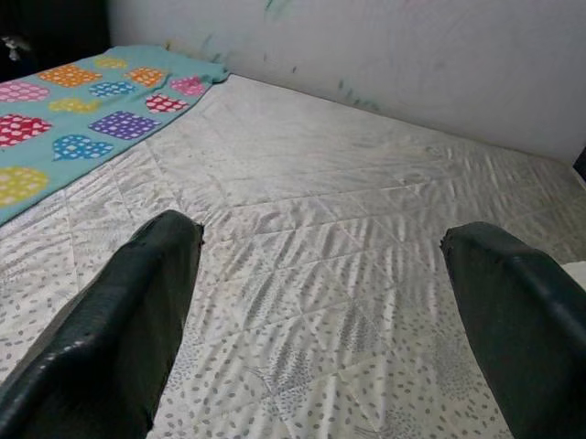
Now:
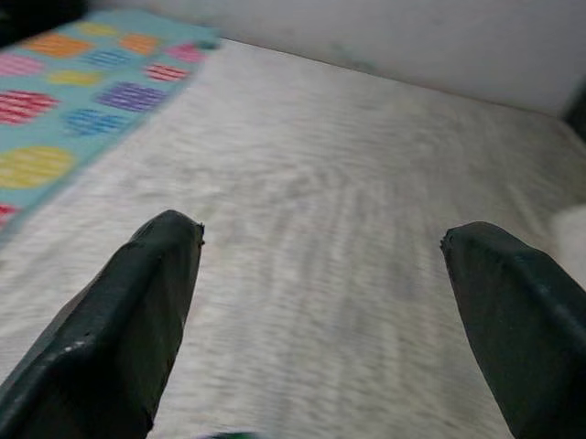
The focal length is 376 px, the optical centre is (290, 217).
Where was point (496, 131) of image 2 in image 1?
[499, 175]
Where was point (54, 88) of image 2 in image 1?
[52, 114]
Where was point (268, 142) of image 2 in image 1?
[251, 174]
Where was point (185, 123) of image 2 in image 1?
[171, 153]
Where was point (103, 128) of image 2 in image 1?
[87, 153]
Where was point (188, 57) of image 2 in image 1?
[190, 90]
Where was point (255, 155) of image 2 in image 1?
[234, 186]
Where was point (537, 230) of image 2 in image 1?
hidden
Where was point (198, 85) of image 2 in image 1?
[194, 116]
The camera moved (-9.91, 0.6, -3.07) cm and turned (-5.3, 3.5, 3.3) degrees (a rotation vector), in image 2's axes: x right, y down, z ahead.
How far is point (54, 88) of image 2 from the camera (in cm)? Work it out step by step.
In image 1: (52, 114)
Lens distortion: small
Corrected for the turn = (52, 114) rotated by (5.3, -3.5, -3.3) degrees = (4, 86)
Disparity in x = 4 - 54 = -50 px
Pixels from centre = 4 - 290 = -286 px
Depth = (focal length * move right - pixels from centre * move ahead) / disparity = (376 * (-9.91) - (-286) * (-3.07)) / (-50) = (-3726.16 - 878.02) / (-50) = -4604.18 / (-50) = 92.1 cm
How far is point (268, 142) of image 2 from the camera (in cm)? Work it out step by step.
In image 1: (251, 174)
Lens distortion: small
Corrected for the turn = (251, 174) rotated by (5.3, -3.5, -3.3) degrees = (223, 141)
Disparity in x = 223 - 268 = -45 px
Pixels from centre = 223 - 290 = -67 px
Depth = (focal length * move right - pixels from centre * move ahead) / disparity = (376 * (-9.91) - (-67) * (-3.07)) / (-45) = (-3726.16 - 205.69) / (-45) = -3931.85 / (-45) = 87.4 cm
